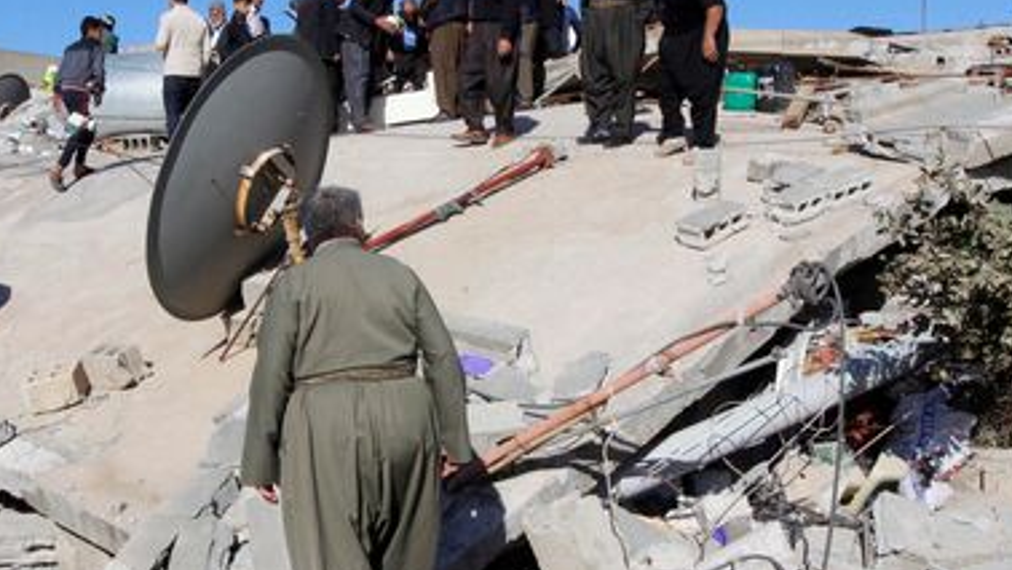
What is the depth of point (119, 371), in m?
6.980
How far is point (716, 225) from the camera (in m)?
6.621
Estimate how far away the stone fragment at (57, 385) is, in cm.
691.4
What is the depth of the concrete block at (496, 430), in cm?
501.6
